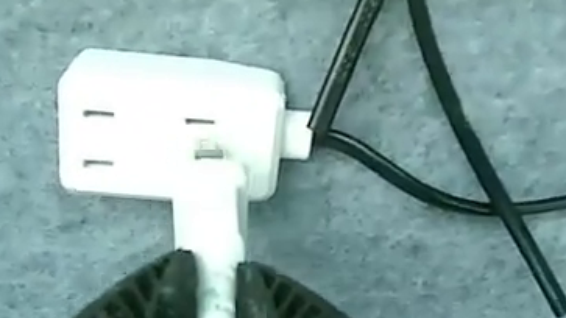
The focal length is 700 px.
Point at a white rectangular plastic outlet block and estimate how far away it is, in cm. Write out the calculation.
Location: (137, 114)
Edge pixels: (58, 119), (309, 138)
Apparent size = sqrt((309 - 58)^2 + (138 - 119)^2) = 252 px
True size ≈ 5.7 cm
Depth = focal length * true size / apparent size = 700 * 5.7 / 252 = 15.8 cm
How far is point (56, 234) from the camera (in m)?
0.185
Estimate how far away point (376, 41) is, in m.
0.162
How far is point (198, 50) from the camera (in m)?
0.164
